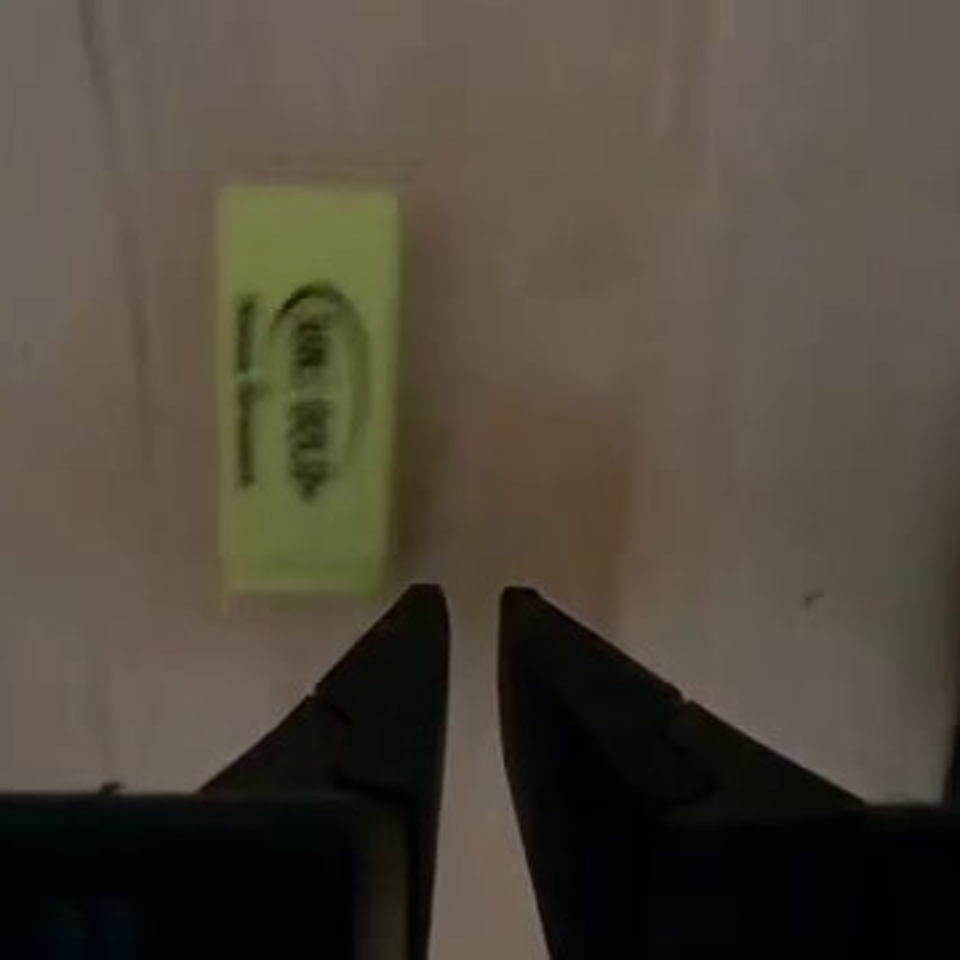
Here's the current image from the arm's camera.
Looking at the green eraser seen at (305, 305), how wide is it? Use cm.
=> That'd be about 2.1 cm.
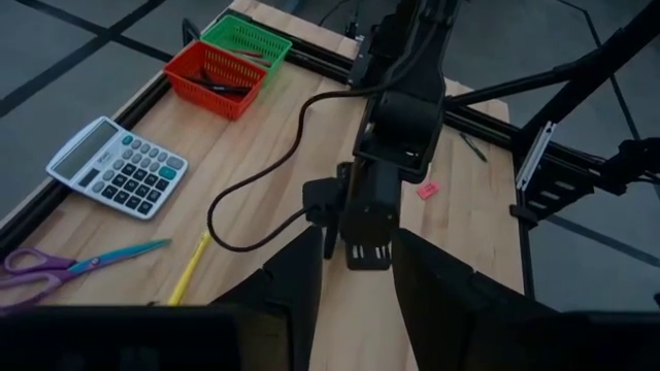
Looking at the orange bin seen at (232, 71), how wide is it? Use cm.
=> That'd be about 16.1 cm.
